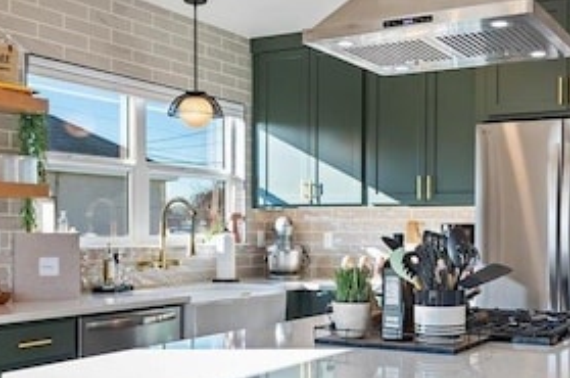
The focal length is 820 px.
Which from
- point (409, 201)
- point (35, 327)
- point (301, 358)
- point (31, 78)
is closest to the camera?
point (301, 358)

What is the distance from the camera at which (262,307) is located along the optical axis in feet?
15.7

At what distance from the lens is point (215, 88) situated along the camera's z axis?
5.60 meters

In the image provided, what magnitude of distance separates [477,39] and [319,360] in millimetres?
1166

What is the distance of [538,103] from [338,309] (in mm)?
2328

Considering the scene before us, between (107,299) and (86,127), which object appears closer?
(107,299)

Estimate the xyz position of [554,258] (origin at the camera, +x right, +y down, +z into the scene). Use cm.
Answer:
(140, 36, 409)

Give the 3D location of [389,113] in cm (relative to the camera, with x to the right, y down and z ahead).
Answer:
(68, -48, 531)

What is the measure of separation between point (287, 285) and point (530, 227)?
1657 mm

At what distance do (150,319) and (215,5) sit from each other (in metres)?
2.07

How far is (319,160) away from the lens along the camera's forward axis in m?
5.60

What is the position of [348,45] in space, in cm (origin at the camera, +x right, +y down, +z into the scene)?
(21, -46, 271)

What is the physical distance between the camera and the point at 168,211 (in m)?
5.22

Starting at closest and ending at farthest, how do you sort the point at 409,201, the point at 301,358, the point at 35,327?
1. the point at 301,358
2. the point at 35,327
3. the point at 409,201

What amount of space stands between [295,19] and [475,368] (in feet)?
12.2

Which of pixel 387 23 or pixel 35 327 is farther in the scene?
pixel 35 327

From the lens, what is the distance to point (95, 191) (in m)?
4.73

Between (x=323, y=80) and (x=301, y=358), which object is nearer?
(x=301, y=358)

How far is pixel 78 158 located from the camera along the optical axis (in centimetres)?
463

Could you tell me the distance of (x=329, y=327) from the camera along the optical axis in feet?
8.79

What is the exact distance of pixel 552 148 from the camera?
417 cm

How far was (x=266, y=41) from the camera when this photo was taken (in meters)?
5.85

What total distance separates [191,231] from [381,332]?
9.81 ft
